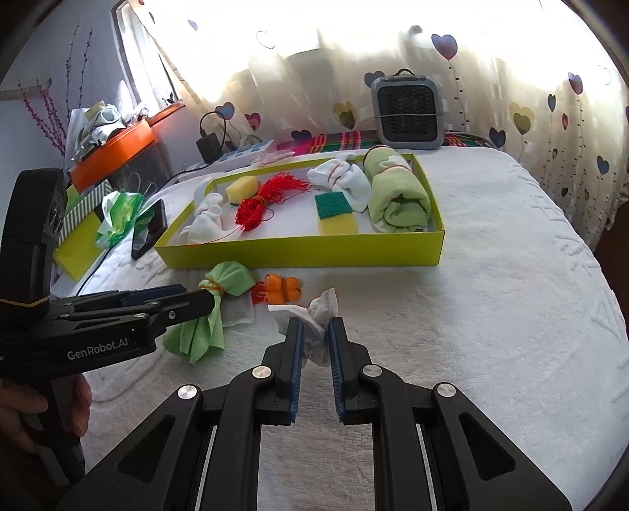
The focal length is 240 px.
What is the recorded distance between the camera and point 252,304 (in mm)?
187

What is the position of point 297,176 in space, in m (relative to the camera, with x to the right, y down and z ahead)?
(-0.019, -0.109, 0.291)

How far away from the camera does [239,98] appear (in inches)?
18.20

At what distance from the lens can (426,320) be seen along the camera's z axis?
142mm

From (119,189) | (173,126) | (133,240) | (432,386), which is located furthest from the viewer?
(173,126)

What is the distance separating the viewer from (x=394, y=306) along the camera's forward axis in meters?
0.156

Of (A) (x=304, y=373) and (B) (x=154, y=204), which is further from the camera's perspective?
(B) (x=154, y=204)

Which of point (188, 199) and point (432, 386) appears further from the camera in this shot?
point (188, 199)

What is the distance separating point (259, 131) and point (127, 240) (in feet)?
1.298

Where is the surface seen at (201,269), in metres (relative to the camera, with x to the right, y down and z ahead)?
(-0.117, 0.006, 0.236)

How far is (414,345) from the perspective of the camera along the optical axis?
0.133m

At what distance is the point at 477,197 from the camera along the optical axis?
0.216 m

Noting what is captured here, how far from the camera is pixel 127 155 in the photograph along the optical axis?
42.6cm

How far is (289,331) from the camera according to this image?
10.6 cm

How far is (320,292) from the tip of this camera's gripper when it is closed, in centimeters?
5.3

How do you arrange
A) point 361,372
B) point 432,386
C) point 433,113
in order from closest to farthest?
point 361,372 → point 432,386 → point 433,113

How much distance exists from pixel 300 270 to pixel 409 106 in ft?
1.045

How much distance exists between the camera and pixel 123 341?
78mm

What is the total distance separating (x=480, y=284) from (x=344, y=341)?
4.86 inches

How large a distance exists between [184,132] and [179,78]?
175 mm

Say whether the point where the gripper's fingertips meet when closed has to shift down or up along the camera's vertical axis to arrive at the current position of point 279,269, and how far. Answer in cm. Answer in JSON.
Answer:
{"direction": "up", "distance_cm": 3.2}

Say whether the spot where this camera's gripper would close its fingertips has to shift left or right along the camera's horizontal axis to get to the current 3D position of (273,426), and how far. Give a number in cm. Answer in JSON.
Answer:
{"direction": "left", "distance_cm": 2.4}

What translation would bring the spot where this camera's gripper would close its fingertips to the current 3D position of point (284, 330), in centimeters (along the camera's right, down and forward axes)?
(-1.7, 0.0, 0.0)

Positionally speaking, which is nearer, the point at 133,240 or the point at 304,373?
the point at 304,373

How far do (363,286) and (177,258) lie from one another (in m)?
0.187

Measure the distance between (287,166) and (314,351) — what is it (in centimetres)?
24.3

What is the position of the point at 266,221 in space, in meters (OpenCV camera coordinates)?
(-0.050, -0.046, 0.256)
